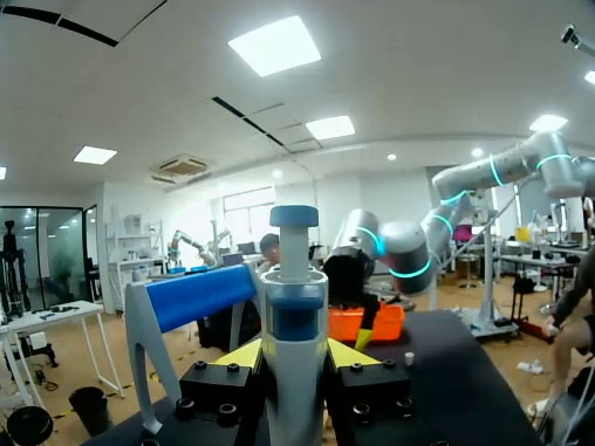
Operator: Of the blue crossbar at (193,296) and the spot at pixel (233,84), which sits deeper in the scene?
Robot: That would be the spot at pixel (233,84).
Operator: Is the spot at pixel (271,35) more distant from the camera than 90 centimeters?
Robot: Yep
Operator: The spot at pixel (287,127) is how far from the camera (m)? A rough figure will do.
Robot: Its depth is about 3.30 meters.
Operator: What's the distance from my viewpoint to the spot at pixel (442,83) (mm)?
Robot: 2136 millimeters or so.
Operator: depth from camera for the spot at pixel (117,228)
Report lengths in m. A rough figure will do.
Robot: Maybe 3.91 meters.
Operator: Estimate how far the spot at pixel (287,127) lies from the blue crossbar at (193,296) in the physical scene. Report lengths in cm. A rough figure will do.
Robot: They're about 330 centimeters apart.
